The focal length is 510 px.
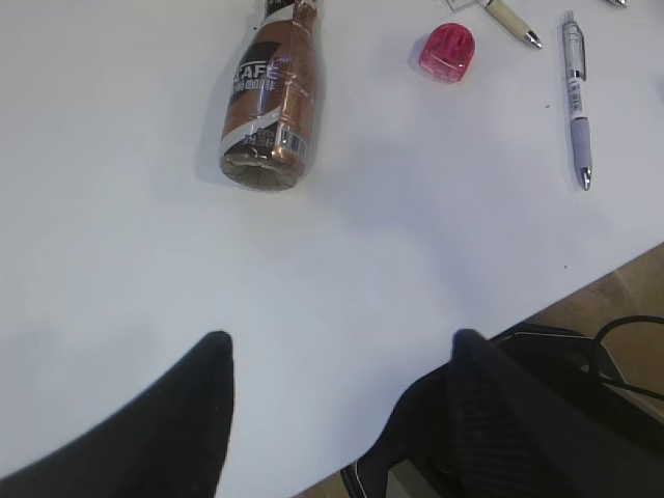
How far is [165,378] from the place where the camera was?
0.094m

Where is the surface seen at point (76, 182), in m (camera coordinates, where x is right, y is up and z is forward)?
(-0.184, 0.036, 0.370)

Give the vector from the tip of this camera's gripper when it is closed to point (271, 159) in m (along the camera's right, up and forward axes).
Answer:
(-0.041, 0.077, 0.199)

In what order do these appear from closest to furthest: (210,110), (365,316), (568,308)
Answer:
(365,316) < (210,110) < (568,308)

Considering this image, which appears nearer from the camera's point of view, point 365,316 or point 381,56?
point 365,316

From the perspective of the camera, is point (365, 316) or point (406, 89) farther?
point (406, 89)

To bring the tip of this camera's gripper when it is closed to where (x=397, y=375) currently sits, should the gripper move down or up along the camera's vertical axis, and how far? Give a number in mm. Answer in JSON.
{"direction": "down", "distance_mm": 66}

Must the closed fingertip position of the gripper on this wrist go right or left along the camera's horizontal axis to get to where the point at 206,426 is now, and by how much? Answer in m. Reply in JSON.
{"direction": "left", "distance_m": 0.027}

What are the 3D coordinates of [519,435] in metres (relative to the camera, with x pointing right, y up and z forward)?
(0.030, -0.032, 0.082)

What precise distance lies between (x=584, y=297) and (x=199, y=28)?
99.9 cm

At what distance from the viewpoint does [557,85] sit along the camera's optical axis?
0.402 m

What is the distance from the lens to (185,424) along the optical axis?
0.088 meters

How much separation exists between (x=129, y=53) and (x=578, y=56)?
1.136ft

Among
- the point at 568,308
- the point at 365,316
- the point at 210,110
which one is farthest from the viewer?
the point at 568,308

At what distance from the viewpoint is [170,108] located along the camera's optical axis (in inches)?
15.18

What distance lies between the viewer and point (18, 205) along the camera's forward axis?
364mm

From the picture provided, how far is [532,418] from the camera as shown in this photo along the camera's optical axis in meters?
0.081

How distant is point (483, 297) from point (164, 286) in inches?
8.83

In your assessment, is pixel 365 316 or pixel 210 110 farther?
pixel 210 110

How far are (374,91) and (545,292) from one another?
195mm

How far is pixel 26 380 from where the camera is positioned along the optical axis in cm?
33.7

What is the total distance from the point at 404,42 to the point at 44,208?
0.295m

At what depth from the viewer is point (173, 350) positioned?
1.135 ft

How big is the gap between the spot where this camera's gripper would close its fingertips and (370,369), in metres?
0.238

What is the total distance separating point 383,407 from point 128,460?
0.294 meters

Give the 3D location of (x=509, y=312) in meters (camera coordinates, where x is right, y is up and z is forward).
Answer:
(0.125, -0.057, 0.362)

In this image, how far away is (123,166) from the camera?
0.374 m
